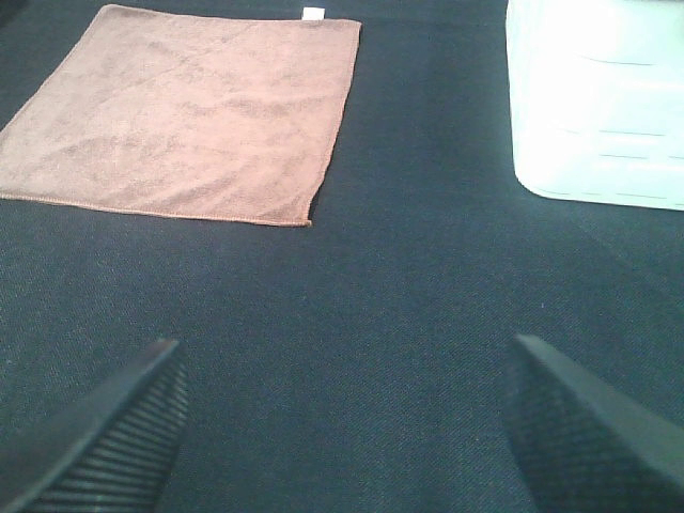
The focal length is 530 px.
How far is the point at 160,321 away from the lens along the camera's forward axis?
404mm

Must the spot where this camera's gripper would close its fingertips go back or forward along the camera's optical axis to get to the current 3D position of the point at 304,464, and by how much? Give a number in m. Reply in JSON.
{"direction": "forward", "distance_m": 0.219}

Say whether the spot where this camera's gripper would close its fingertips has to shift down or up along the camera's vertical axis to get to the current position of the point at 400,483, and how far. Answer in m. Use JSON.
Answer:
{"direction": "down", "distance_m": 0.120}

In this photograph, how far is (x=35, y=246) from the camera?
450mm

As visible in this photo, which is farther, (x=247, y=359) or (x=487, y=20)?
(x=487, y=20)

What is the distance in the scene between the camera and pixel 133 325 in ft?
1.322

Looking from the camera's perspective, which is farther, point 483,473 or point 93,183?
point 93,183

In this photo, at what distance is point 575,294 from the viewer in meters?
0.413

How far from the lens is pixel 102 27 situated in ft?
2.140

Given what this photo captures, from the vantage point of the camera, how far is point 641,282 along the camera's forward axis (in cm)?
41.9

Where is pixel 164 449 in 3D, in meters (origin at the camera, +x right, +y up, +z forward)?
(-0.035, -0.041, 0.106)

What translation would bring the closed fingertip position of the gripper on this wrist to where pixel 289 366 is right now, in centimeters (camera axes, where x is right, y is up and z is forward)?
(-3.8, -6.0, 26.0)

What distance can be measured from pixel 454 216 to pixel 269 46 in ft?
1.038

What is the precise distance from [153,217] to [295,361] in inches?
7.46

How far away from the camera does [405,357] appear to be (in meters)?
0.383

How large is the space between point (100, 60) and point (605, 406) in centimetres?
65.3

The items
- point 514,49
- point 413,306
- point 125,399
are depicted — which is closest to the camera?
point 125,399

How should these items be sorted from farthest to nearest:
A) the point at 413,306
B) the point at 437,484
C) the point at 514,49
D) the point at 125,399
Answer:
the point at 514,49, the point at 413,306, the point at 437,484, the point at 125,399

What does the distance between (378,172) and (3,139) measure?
370 millimetres

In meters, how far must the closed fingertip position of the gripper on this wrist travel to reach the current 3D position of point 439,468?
0.252

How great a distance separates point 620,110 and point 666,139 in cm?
4.6

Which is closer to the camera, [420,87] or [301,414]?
[301,414]

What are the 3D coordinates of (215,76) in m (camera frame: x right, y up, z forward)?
(-0.139, 0.178, 0.591)

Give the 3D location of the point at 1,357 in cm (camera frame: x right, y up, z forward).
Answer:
(-24.5, -8.6, 38.9)

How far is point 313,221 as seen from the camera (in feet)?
1.515

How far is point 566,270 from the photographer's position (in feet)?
1.398
